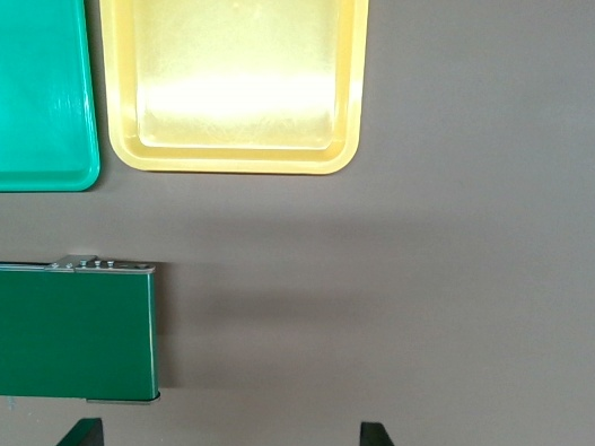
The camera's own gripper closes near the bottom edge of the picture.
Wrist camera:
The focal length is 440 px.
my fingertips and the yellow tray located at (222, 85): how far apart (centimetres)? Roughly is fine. About 41 centimetres
